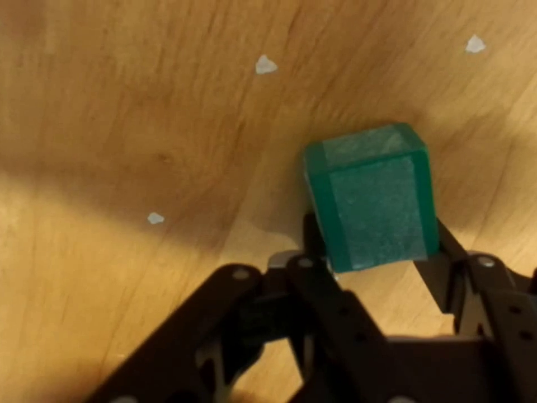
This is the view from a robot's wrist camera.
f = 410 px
Q1. need width of the green cube
A: 8.3 cm
B: 3.8 cm
C: 0.8 cm
D: 1.8 cm
A1. B

